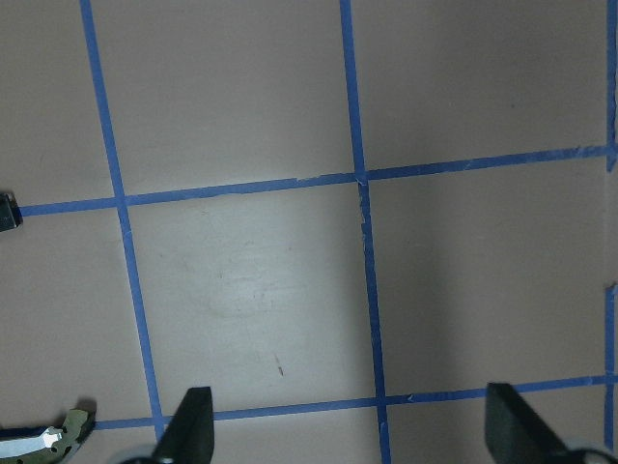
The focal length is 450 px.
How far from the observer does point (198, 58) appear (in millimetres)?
424

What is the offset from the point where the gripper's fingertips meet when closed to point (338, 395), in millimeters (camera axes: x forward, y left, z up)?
(320, -16, -116)

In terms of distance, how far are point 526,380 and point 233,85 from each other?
0.427 m

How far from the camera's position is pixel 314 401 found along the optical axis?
18.95 inches

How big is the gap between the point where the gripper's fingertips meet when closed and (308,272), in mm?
298

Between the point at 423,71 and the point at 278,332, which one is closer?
the point at 423,71

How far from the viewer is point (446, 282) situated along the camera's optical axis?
45.8 cm

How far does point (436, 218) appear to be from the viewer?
1.465ft

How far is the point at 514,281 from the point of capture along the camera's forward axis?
45.7 centimetres

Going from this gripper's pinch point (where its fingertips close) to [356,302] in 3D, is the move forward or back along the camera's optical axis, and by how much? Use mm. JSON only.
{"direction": "forward", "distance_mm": 302}

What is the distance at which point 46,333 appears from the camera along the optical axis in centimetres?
47.1

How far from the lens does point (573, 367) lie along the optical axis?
0.472 m

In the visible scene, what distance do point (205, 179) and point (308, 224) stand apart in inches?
4.39

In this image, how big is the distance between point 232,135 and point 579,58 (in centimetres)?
33.7

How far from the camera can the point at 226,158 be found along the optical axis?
43.9 cm

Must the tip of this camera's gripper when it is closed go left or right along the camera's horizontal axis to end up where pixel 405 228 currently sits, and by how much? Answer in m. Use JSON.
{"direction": "right", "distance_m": 0.081}

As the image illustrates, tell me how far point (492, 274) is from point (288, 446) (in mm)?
286

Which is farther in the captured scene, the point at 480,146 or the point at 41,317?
the point at 41,317

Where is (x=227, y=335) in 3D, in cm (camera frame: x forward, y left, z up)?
(47.0, 8.8, -10.7)

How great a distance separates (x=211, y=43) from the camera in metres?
0.421

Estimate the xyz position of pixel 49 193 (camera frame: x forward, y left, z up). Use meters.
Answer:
(0.446, 0.261, 0.040)

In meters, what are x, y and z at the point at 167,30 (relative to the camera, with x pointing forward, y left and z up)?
(0.420, 0.135, 0.191)

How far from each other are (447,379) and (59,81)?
492 millimetres

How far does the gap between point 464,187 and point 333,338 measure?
8.02 inches
